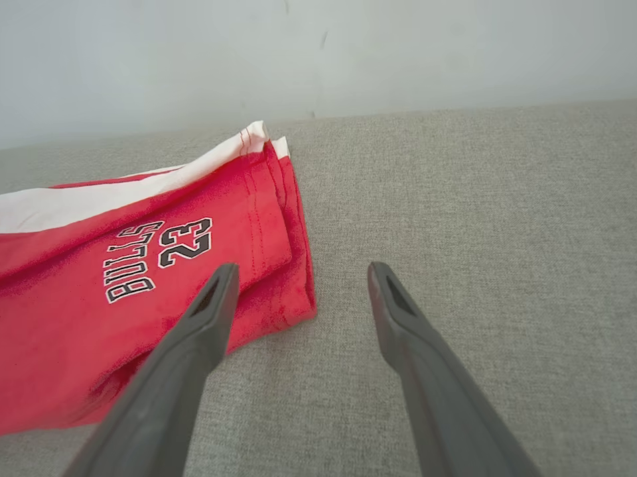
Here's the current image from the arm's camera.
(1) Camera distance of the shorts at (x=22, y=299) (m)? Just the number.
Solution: 0.167
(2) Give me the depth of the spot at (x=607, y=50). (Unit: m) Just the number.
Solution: 0.294
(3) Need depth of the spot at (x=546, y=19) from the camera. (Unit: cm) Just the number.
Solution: 28.4
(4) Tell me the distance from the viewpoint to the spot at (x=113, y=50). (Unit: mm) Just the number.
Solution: 372
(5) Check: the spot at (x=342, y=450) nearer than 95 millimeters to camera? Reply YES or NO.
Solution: NO
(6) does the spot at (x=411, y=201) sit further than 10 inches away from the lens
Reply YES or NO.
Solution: NO
